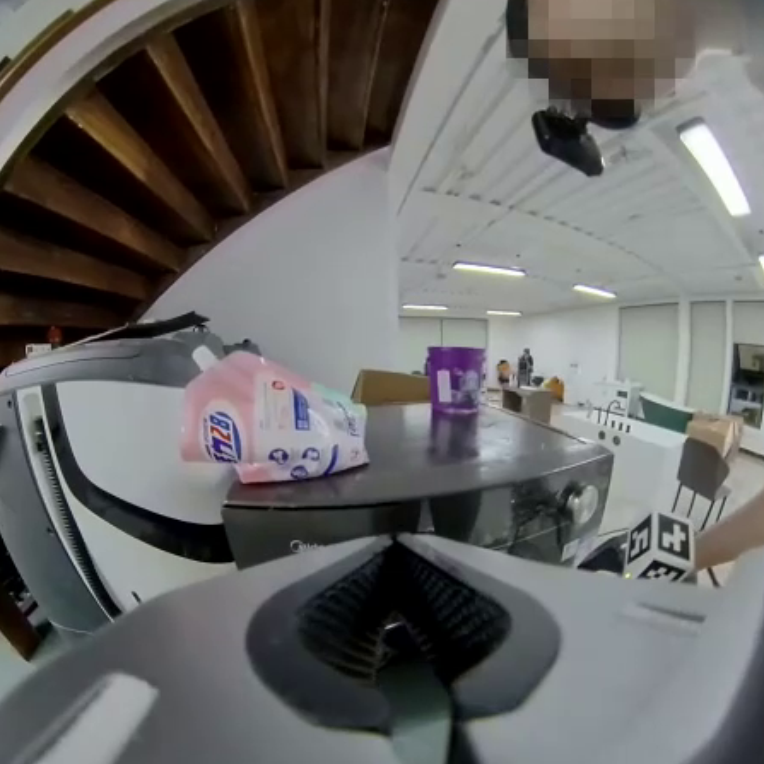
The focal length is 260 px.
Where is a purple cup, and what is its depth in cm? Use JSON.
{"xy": [453, 364], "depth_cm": 63.6}
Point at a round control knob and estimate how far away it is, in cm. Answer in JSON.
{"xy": [581, 501], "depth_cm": 30.8}
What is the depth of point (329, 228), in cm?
139.6
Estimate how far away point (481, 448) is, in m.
0.403
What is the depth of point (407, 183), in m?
1.586
